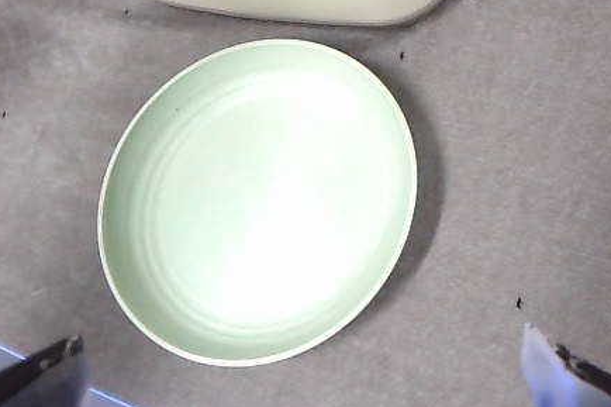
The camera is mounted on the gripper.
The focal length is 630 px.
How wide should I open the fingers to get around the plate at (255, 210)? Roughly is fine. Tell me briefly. Probably around 20 centimeters.
